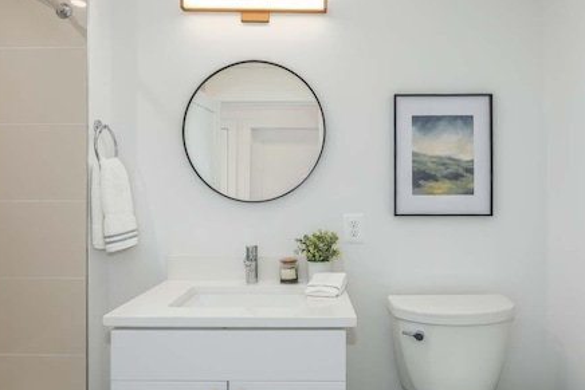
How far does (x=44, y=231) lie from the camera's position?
5.32 feet

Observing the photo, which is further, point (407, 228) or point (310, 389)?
point (407, 228)

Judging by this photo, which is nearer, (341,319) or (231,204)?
(341,319)

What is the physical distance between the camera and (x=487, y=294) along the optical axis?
174cm

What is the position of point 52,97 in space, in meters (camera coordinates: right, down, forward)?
(-0.90, -0.37, 1.64)

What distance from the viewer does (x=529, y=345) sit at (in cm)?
174

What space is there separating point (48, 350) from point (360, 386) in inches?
49.3

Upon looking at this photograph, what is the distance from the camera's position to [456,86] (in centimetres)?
178

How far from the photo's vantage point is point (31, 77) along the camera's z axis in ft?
5.37

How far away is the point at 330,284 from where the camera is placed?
1450 mm

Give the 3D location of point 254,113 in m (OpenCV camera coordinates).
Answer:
(-0.16, -0.34, 1.80)

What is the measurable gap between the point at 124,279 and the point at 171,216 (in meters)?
0.34

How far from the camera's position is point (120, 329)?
50.0 inches

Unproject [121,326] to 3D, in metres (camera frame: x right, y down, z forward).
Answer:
(-0.51, 0.40, 1.26)

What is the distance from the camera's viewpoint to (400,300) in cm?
159

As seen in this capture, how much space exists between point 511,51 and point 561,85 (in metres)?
0.26

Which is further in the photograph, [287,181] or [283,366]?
[287,181]

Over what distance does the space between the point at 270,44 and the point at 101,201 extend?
0.94m

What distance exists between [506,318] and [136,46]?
184cm

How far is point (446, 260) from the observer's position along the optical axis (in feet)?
5.78

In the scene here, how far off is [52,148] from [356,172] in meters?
1.19
